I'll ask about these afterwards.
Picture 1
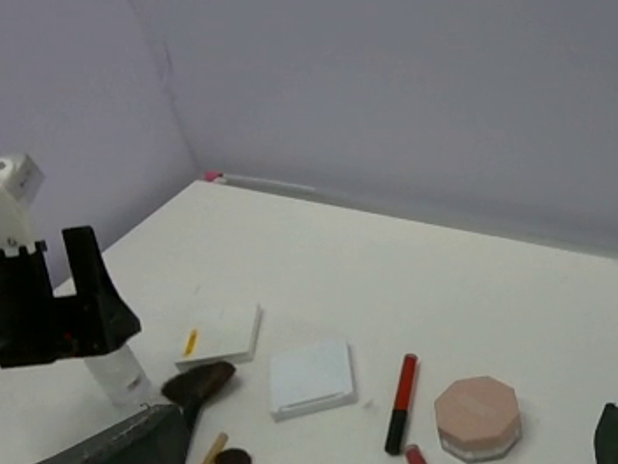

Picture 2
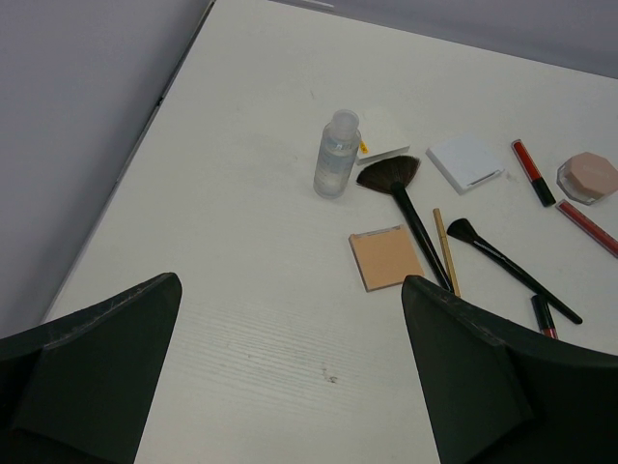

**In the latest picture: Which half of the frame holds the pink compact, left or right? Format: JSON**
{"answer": "right"}

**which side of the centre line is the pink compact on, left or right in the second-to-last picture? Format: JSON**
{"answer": "right"}

